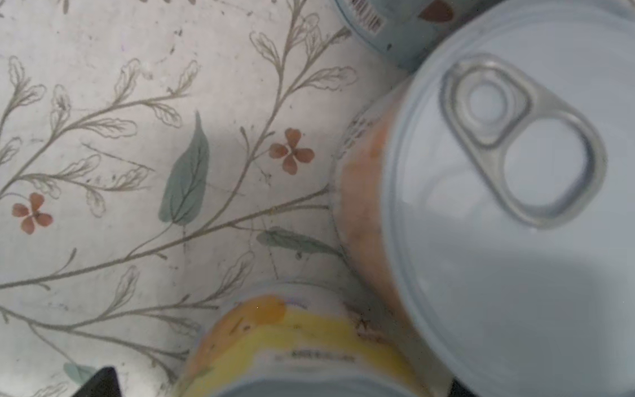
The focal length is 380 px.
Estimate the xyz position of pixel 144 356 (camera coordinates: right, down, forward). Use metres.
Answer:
(-0.057, 0.048, 0.124)

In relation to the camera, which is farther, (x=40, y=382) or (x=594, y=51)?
(x=40, y=382)

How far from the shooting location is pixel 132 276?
122 mm

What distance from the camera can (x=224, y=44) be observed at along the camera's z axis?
0.123m

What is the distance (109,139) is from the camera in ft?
0.391

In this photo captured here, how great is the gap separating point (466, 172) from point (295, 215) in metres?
0.066

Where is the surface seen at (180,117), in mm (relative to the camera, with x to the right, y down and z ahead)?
(-46, -26, 122)

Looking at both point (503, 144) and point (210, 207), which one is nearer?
point (503, 144)

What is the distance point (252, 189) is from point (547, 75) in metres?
0.086

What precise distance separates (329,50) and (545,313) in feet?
0.305

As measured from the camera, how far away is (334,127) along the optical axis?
0.424 feet

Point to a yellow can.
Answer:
[299,341]

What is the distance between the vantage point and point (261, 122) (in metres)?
0.126

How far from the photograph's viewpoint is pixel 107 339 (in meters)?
0.122

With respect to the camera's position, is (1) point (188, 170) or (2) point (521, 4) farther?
(1) point (188, 170)

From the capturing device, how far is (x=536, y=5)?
72 millimetres

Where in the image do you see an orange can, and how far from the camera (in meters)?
(576, 208), 0.075 meters

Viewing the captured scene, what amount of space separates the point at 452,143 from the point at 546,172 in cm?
1.8

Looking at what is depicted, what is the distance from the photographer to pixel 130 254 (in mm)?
122
